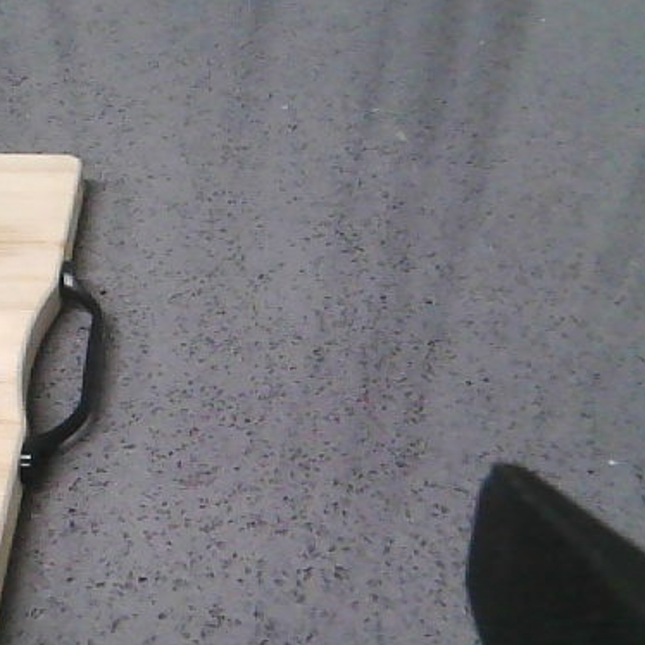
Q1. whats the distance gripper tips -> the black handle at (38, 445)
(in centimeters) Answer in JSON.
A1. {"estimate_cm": 19.9}

